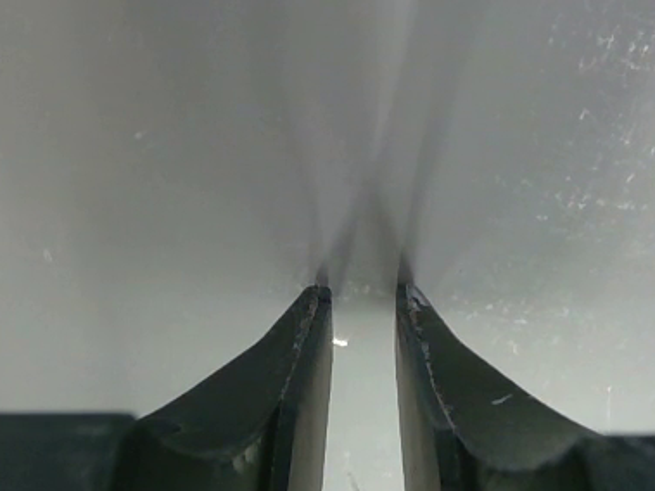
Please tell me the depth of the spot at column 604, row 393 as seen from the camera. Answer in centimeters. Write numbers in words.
sixteen centimetres
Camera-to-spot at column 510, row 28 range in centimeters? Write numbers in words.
eleven centimetres
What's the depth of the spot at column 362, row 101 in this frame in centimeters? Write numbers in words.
twelve centimetres
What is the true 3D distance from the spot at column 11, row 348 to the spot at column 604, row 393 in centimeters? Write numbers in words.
fifteen centimetres
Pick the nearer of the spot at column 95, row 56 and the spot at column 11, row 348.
the spot at column 95, row 56
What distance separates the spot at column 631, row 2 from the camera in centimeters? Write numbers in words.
eleven centimetres
